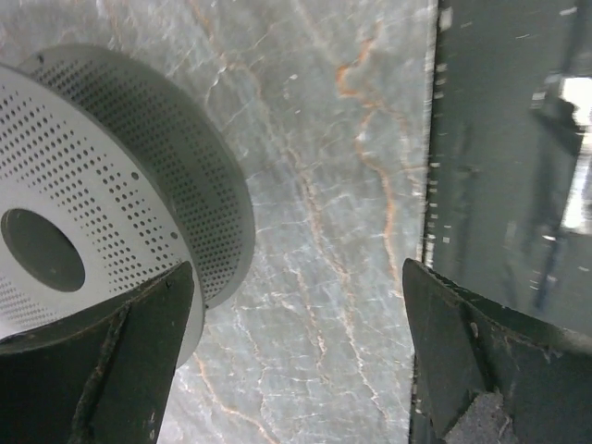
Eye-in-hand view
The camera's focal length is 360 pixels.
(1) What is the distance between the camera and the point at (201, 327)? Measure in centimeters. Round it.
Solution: about 19 cm
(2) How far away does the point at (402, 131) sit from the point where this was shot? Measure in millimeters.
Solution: about 174 mm
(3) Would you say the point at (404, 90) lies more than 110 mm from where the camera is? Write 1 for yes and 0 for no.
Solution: 1
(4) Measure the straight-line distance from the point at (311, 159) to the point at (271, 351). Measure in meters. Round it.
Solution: about 0.16 m
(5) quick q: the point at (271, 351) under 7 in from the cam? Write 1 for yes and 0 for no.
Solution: 0
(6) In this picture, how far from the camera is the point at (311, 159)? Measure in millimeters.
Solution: about 195 mm
